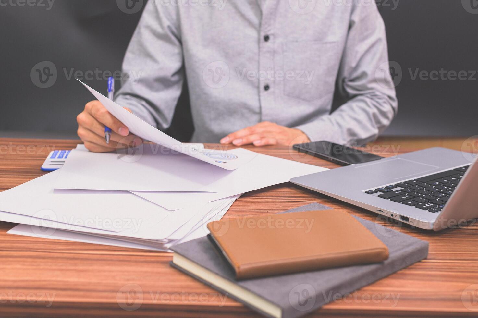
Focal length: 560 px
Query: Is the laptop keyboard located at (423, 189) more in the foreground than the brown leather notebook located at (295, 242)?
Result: No.
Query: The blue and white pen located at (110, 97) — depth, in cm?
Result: Estimated at 91.6 cm.
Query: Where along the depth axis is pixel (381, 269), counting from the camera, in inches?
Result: That's 21.3 in.
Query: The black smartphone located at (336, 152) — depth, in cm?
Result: Estimated at 91.2 cm.
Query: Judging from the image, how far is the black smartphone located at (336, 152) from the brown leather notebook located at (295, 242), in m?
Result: About 0.399 m.
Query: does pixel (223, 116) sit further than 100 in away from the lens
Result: No.
